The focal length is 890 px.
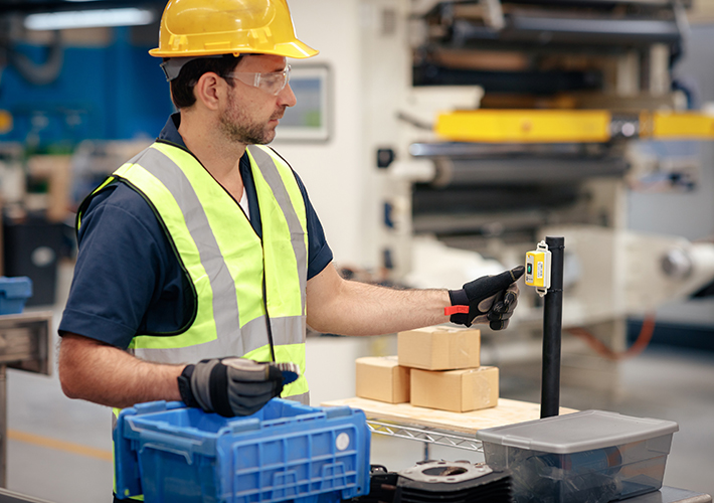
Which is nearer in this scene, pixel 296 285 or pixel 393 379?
pixel 296 285

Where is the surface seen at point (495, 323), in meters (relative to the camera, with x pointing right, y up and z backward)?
(0.32, -0.17, -2.09)

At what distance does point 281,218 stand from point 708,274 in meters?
3.85

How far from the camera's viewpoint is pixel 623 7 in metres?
5.43

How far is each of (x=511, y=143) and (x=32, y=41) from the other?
10.2 m

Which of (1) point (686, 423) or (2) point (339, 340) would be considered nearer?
(2) point (339, 340)

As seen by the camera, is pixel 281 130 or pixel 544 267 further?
pixel 281 130

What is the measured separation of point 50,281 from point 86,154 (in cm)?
286

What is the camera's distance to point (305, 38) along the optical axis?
15.0ft

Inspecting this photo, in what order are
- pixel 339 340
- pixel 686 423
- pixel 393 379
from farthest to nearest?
pixel 686 423 > pixel 339 340 > pixel 393 379

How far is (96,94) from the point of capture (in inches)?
543

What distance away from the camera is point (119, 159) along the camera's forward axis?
11047 millimetres

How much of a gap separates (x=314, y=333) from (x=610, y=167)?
7.91ft

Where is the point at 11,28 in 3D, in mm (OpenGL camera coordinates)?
(-4311, 2780, -11156)

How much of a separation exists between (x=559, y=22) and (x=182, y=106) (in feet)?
11.2

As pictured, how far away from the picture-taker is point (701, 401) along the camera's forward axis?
5852 millimetres

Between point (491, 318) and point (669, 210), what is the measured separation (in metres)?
5.89

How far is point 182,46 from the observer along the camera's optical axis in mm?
1899

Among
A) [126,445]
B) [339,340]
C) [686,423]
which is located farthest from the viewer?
[686,423]

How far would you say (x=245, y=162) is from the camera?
2.05 meters

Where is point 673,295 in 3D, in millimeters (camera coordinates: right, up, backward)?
(1881, -260, -5316)

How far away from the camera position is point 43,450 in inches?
187

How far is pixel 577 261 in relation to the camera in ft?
17.8
